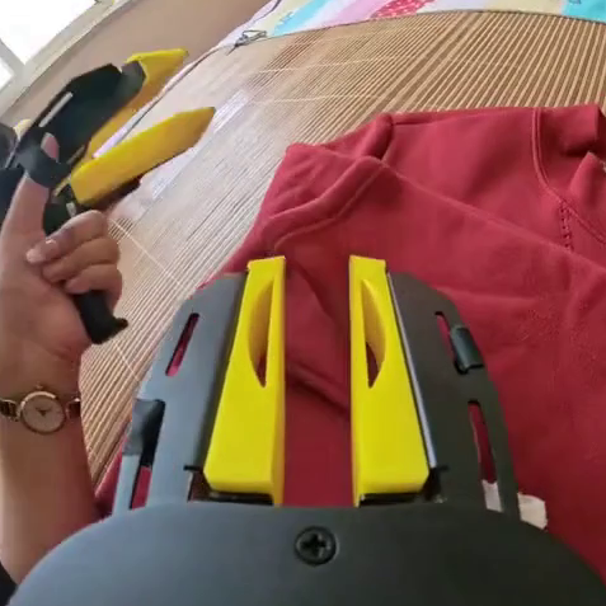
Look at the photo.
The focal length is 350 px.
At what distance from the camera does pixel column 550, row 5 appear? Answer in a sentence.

Its depth is about 35.5 centimeters.

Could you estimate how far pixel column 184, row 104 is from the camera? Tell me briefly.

Estimated at 77.3 centimeters.

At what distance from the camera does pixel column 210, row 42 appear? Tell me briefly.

Approximately 131.2 centimeters.

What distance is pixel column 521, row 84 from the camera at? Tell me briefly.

Around 31.3 centimeters.

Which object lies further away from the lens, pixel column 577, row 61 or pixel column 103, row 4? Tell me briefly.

Pixel column 103, row 4, I'd say.

